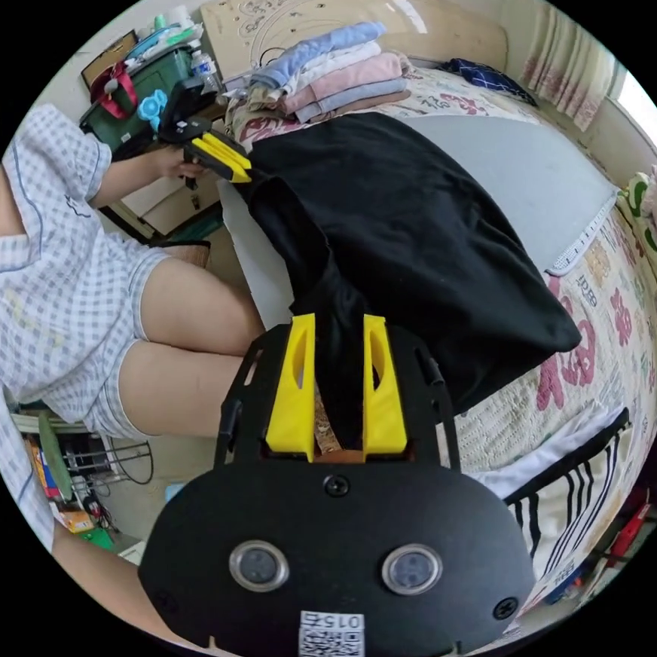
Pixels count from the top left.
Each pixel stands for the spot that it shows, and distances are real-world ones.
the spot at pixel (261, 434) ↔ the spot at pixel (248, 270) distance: 27.9 centimeters
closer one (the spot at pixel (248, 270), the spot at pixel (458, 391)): The spot at pixel (458, 391)
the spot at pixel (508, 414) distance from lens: 22.4 centimeters
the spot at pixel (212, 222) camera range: 95.2 centimeters
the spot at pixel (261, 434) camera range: 6.3 centimeters
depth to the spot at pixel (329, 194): 29.7 centimeters
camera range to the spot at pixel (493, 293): 23.2 centimeters
